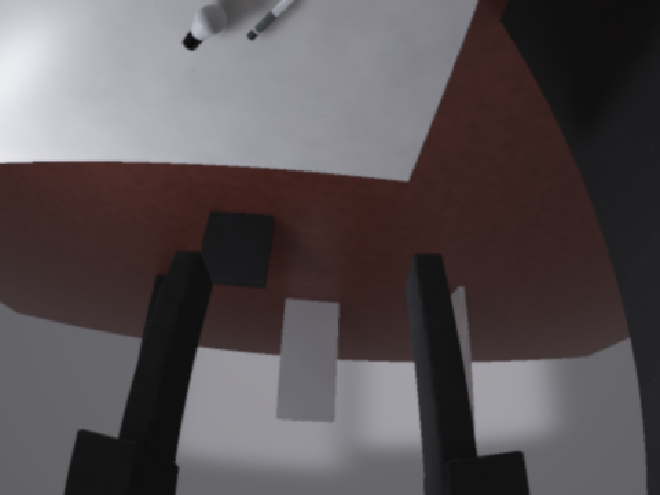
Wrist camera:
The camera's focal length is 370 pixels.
The distance between the camera and pixel (310,318) comes out to 269.3 centimetres.
From the lens, pixel (472,63) is about 99.6 centimetres away.
Between pixel (255,58) and the bulb at pixel (205,26), the more distant from the lens is pixel (255,58).
The pencil at pixel (270,18) sits 28.2 centimetres from the camera.
The vector from the bulb at pixel (205,26) to the pencil at pixel (270,18) has a length of 5.7 centimetres.
The depth of pixel (35,13) is 24.8 centimetres.
